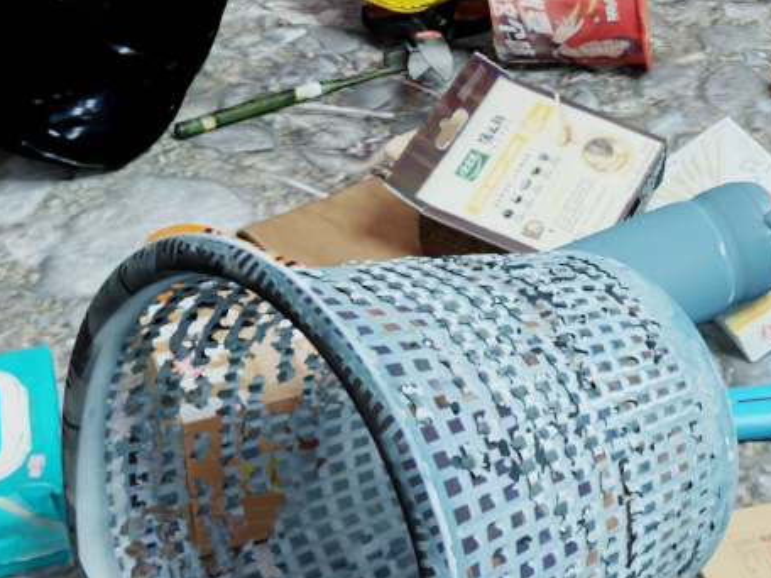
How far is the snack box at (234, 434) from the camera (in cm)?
71.5
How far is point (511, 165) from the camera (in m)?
0.842
